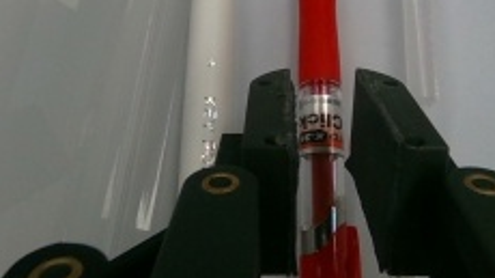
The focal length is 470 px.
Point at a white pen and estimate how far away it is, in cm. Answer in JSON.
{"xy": [207, 85], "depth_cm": 12.4}
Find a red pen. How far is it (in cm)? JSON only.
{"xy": [330, 259], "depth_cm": 8.7}
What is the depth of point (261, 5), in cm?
14.8
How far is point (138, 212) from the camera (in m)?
0.123
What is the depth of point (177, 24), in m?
0.146
